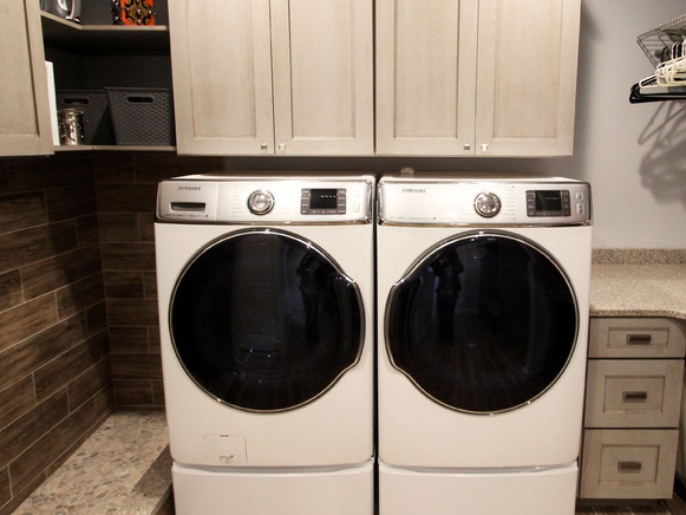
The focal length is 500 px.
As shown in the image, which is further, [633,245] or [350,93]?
[633,245]

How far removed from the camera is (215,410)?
1.73 m

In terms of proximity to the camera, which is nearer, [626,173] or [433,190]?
[433,190]

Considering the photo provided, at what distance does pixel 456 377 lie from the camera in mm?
1616

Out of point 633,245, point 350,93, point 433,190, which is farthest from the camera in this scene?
point 633,245

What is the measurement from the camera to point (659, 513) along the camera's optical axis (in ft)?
5.94

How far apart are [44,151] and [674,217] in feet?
8.18

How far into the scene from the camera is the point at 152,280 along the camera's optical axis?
238 centimetres

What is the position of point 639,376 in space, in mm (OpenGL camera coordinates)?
(1045, -415, -1673)

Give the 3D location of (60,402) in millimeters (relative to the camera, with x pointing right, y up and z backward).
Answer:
(-1083, -557, -2125)

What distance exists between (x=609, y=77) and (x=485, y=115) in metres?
0.75

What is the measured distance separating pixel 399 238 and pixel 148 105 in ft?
3.67

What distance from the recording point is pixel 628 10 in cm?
200

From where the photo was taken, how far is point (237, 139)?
6.32 ft

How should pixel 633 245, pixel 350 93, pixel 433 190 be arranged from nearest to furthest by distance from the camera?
pixel 433 190
pixel 350 93
pixel 633 245

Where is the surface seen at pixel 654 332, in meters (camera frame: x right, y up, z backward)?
(1.08, -0.26, -1.63)

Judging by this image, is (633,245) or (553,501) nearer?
(553,501)

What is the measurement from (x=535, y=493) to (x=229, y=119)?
1.72 metres

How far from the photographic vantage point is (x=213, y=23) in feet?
6.04

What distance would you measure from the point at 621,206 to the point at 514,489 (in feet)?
4.35

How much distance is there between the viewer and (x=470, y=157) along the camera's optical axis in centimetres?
200

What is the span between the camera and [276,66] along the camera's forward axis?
1846 millimetres

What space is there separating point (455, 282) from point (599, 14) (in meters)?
1.44
